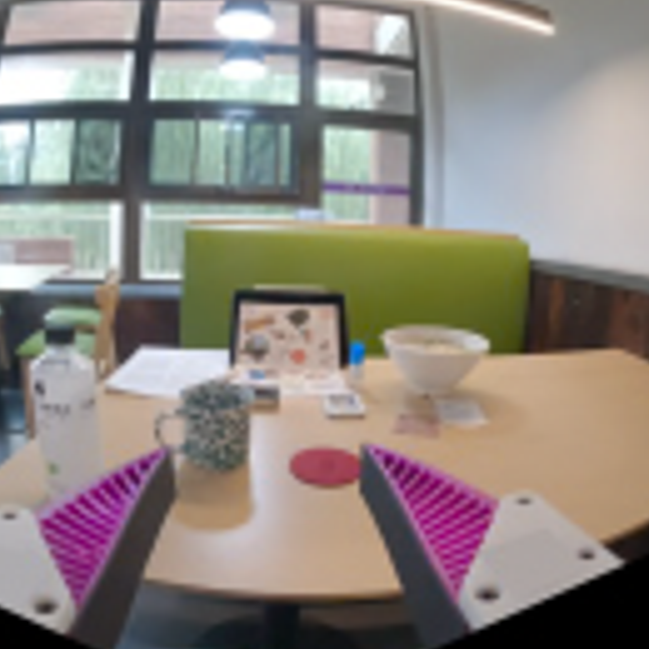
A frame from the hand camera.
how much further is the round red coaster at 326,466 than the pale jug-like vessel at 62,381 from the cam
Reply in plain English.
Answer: The range offset of the round red coaster at 326,466 beyond the pale jug-like vessel at 62,381 is 0.6 feet.
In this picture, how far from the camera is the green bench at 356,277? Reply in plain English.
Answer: In this image, the depth of the green bench at 356,277 is roughly 5.1 feet.
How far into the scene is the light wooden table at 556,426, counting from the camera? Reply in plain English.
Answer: Along the camera's viewing axis, the light wooden table at 556,426 is 2.1 feet out.
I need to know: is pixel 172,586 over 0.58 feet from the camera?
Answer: yes
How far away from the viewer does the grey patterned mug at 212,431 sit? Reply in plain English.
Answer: The z-distance from the camera to the grey patterned mug at 212,431 is 1.6 feet.
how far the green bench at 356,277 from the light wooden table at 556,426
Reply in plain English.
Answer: Straight-line distance, the green bench at 356,277 to the light wooden table at 556,426: 3.3 feet.
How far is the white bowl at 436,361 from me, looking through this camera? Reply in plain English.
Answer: The white bowl at 436,361 lies at roughly 2.3 feet from the camera.
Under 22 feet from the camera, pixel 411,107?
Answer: yes
